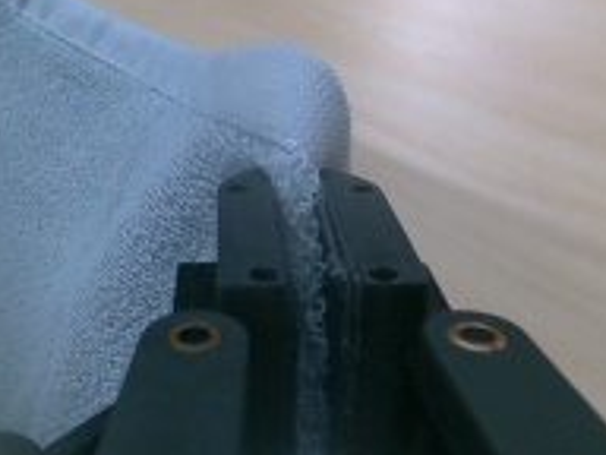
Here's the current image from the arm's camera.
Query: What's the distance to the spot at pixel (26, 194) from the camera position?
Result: It's about 8.3 inches away.
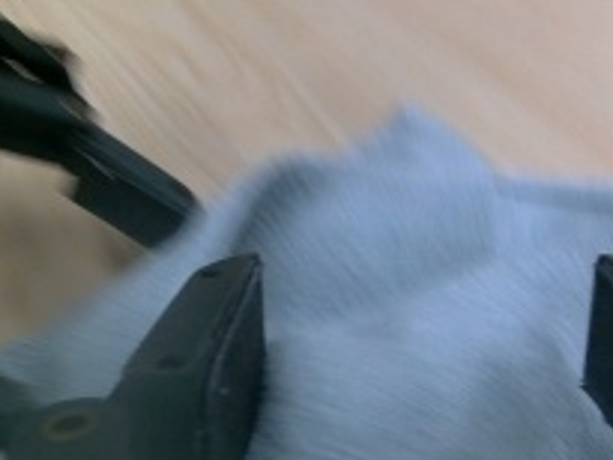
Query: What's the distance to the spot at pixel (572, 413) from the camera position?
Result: It's about 5.8 inches away.
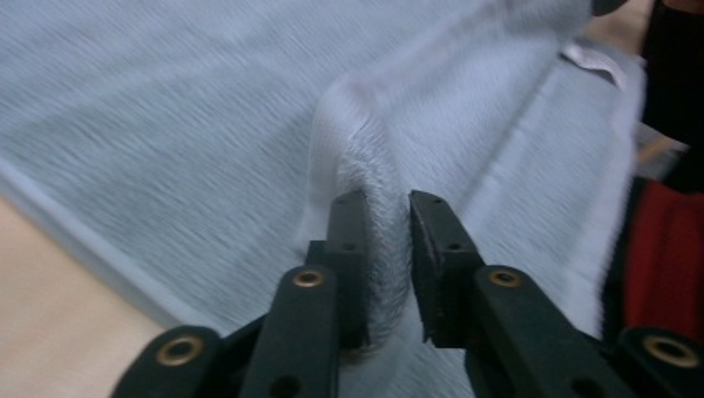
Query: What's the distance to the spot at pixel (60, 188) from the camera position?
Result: It's about 5.4 inches away.
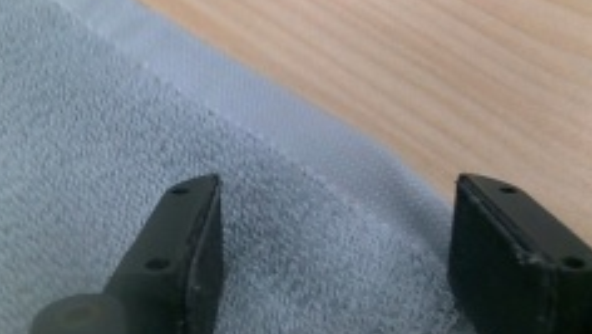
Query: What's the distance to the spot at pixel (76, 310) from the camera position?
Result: It's about 2.6 inches away.
